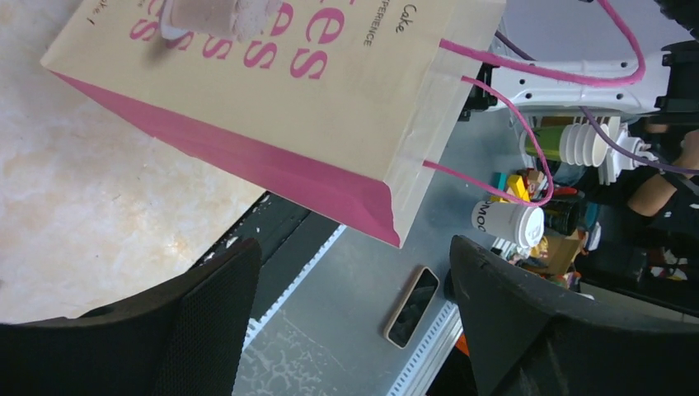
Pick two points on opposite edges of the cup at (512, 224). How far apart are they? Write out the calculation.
Real size ≈ 13.8 cm
Opposite edges: (472, 218), (543, 229)
Size in pixels = sqrt((543 - 472)^2 + (229 - 218)^2) = 72 px
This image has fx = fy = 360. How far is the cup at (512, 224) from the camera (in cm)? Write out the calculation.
Depth = focal length * real size / size in pixels = 360 * 13.8 / 72 = 69.0 cm
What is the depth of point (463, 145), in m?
0.703
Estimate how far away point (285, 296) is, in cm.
48.5
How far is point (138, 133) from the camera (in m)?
0.344
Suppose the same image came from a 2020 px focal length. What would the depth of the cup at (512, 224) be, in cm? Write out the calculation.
Depth = focal length * real size / size in pixels = 2020 * 13.8 / 72 = 387.2 cm
